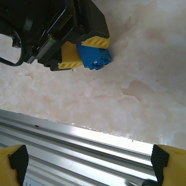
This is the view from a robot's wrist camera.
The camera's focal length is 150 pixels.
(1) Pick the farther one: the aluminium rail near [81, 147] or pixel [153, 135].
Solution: the aluminium rail near [81, 147]
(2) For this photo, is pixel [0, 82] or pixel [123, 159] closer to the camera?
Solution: pixel [123, 159]
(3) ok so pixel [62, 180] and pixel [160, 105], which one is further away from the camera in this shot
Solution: pixel [62, 180]
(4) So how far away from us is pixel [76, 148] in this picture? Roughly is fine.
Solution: 27 cm
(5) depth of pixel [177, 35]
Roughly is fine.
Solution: 20 cm
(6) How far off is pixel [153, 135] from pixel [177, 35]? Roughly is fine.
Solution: 14 cm
